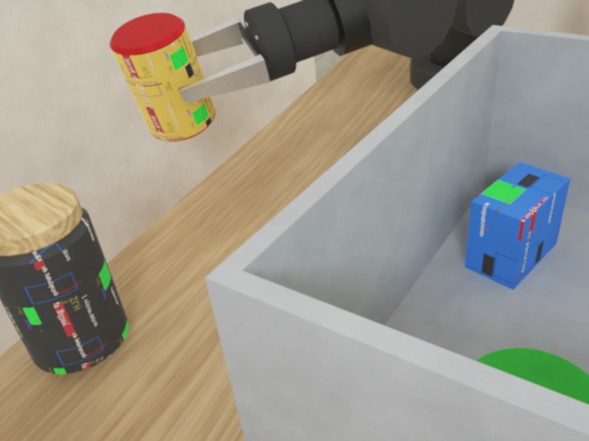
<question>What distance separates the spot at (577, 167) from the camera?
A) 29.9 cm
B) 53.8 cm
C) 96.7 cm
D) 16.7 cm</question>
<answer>B</answer>
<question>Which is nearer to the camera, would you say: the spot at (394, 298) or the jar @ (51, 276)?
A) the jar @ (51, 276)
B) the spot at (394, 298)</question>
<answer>A</answer>
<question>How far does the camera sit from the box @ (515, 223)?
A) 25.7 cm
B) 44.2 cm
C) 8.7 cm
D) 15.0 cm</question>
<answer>B</answer>
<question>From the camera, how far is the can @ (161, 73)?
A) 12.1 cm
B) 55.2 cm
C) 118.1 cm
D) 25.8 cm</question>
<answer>B</answer>
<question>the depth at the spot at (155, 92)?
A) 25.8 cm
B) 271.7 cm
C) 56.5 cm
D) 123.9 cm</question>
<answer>C</answer>
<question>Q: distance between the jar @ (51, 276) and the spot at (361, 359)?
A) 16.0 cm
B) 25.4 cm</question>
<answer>B</answer>
